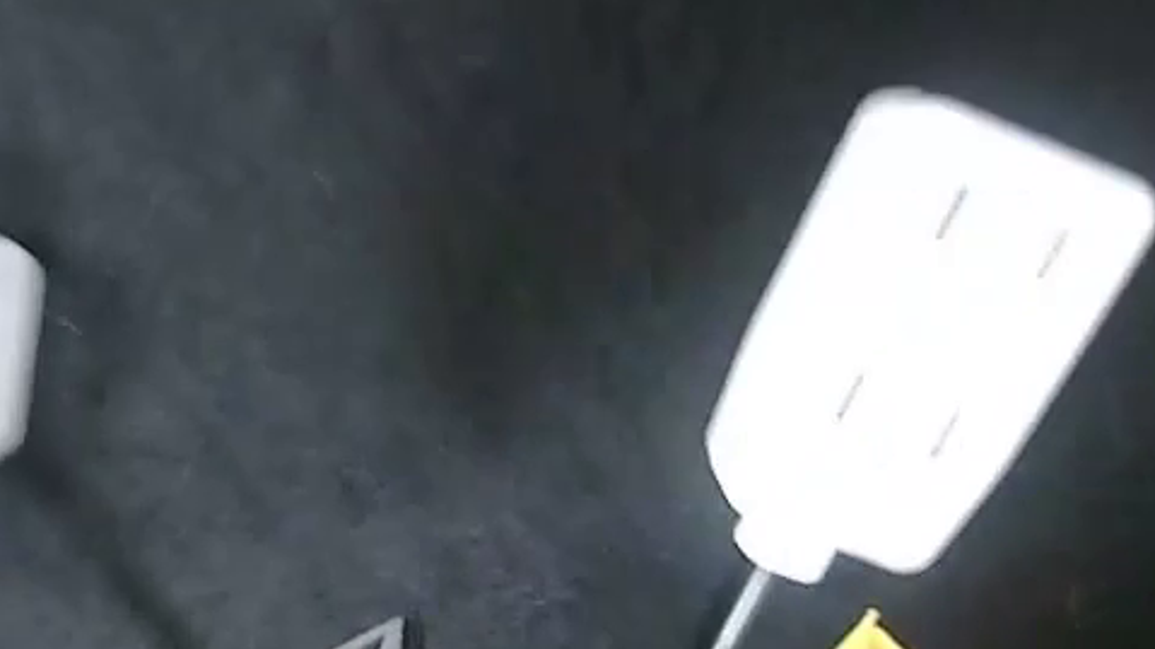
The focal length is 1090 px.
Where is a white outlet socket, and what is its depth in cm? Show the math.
Location: (931, 367)
Endpoints: (802, 583), (1025, 131)
Size in the image = sqrt((1025 - 802)^2 + (583 - 131)^2) = 504 px
Real size: about 5.5 cm
Depth = focal length * real size / size in the image = 1090 * 5.5 / 504 = 11.9 cm
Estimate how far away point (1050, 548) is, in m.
0.148
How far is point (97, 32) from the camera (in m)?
0.134
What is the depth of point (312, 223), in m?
0.139
